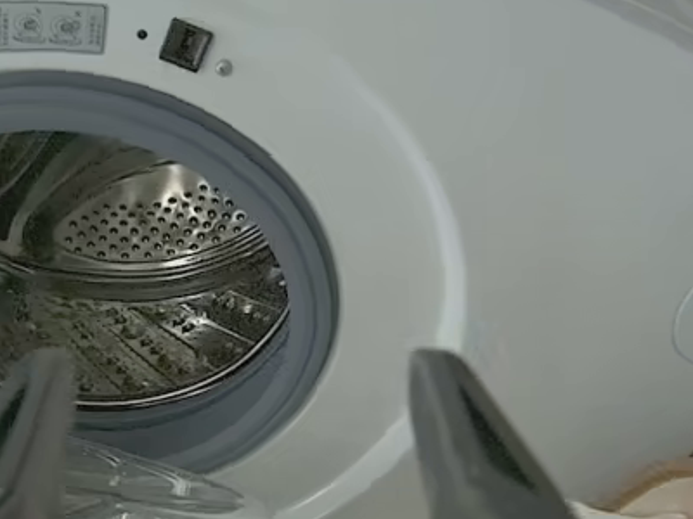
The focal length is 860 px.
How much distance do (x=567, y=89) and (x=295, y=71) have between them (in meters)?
0.140

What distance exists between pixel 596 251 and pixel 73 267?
0.630 metres

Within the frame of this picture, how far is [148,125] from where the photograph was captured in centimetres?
45.9

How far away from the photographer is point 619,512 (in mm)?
543

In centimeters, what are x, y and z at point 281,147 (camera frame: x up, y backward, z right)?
(6.2, -48.2, -3.8)

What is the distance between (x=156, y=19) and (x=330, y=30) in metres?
0.086

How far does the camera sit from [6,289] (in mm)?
895

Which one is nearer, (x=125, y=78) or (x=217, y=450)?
(x=125, y=78)

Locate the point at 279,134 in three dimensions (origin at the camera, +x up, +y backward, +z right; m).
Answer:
(0.069, -0.476, -0.038)

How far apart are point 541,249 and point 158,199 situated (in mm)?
512

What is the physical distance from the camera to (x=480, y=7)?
0.432 metres

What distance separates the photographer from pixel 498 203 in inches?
19.71

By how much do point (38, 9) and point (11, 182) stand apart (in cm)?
51.8

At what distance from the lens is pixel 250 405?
0.608 metres

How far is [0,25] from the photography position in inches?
16.41

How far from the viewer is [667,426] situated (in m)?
0.640

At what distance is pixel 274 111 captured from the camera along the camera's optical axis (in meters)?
0.468

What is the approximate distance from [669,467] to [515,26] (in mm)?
266

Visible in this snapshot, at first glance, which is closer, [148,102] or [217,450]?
[148,102]

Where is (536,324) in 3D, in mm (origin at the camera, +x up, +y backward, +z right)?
(-42, -562, 117)
